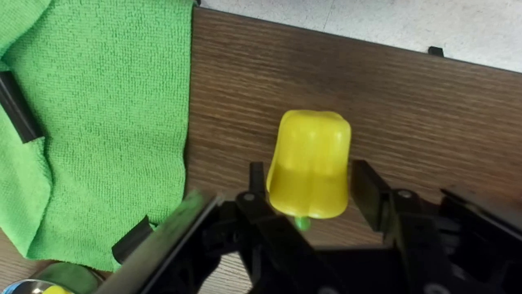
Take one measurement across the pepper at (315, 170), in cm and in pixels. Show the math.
Real size ~ 4.3 cm
Endpoints: (269, 168), (348, 172)
Apparent size = sqrt((348 - 269)**2 + (172 - 168)**2) = 79 px
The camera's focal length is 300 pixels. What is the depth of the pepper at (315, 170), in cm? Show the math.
Distance = focal length * real size / apparent size = 300 * 4.3 / 79 = 16.3 cm
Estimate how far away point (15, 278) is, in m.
0.292
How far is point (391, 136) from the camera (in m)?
0.190
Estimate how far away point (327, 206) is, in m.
0.157
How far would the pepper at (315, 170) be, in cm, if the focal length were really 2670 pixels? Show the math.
Distance = focal length * real size / apparent size = 2670 * 4.3 / 79 = 145.3 cm
